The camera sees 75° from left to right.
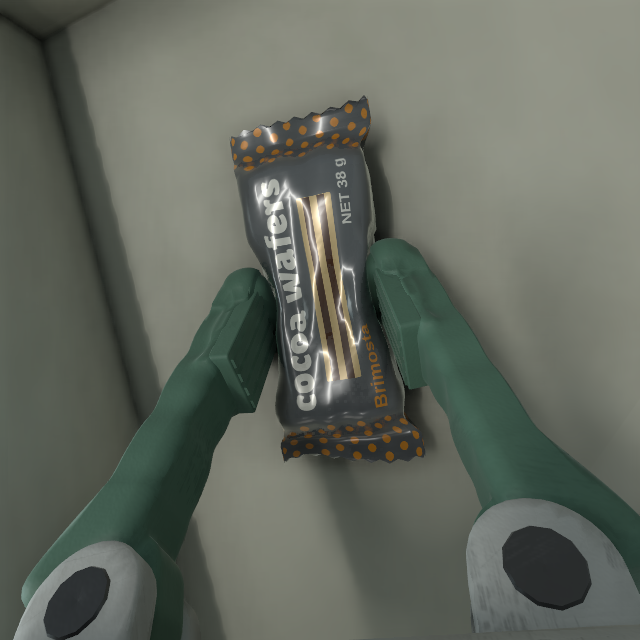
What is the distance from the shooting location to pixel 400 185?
0.465 feet

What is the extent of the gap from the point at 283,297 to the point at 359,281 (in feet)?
0.08

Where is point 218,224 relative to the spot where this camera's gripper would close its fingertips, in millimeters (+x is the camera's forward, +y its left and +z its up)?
(23, 40, 28)

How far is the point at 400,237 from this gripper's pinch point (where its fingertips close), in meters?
0.03

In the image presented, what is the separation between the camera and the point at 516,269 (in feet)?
0.44

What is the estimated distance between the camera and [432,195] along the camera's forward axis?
0.14 metres

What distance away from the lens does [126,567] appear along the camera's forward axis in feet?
0.20

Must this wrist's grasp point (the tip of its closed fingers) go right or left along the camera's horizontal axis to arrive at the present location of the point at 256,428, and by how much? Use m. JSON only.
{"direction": "left", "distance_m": 0.025}

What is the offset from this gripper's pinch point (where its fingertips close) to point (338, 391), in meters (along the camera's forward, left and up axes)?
(-0.014, -0.004, -0.029)

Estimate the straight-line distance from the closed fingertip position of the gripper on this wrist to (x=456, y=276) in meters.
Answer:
0.04

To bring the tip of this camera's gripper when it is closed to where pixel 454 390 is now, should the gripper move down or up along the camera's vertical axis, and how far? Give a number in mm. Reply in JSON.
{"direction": "down", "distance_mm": 22}

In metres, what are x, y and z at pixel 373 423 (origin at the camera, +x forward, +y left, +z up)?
(0.126, -0.016, -0.032)

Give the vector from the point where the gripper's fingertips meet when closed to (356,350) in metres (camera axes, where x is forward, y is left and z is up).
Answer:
(-0.014, -0.010, -0.017)

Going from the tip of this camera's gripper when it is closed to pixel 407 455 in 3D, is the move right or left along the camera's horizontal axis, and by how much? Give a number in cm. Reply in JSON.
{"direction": "right", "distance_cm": 2.7}

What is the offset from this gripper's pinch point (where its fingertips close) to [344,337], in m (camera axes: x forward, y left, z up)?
(-0.013, -0.006, -0.013)

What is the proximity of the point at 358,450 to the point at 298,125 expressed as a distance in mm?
107

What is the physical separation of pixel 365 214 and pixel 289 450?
8.1 centimetres

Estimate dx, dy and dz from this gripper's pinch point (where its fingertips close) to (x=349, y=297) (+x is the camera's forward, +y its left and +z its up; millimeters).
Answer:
(-14, -8, -2)

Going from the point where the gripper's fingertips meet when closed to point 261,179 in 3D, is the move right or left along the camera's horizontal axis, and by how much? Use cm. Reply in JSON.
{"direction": "left", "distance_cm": 1.9}

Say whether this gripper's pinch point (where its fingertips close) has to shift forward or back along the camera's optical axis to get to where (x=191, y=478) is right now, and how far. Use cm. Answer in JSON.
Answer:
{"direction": "back", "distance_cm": 4.6}
